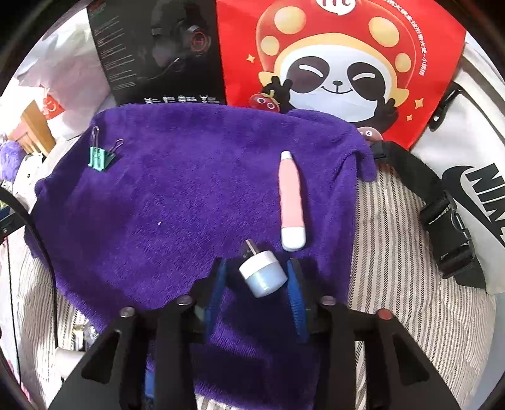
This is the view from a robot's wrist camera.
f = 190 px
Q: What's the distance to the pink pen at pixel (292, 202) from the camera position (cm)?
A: ~13.9 centimetres
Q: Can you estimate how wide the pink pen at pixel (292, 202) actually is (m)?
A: ~0.016 metres
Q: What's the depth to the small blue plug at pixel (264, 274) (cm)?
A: ~10.5 centimetres
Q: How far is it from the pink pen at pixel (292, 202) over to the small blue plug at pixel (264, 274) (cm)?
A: ~5.8 centimetres
